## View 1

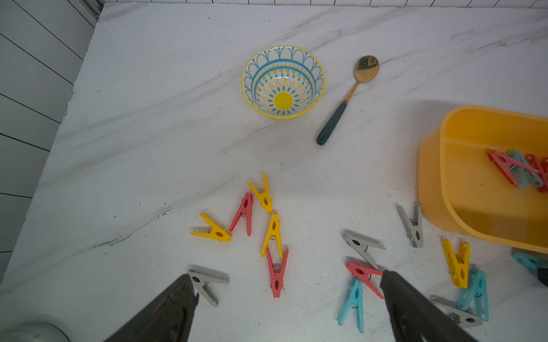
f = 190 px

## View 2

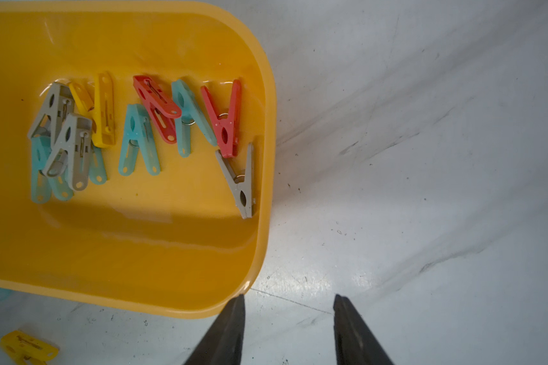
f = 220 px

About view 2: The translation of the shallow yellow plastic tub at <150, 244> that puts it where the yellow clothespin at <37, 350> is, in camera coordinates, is 0.13 m to the left, 0.11 m down and 0.02 m forward.
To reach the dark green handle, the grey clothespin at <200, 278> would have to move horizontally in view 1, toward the right.
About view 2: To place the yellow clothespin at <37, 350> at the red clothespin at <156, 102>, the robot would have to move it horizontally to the right in the image.
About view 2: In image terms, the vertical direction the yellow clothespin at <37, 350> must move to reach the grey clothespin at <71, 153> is up.
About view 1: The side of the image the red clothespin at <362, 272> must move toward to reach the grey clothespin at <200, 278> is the left.
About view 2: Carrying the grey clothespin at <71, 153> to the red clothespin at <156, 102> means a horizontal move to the right in the frame.
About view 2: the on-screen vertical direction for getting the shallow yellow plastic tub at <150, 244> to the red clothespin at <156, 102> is up
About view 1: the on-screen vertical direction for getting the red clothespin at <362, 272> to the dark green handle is up
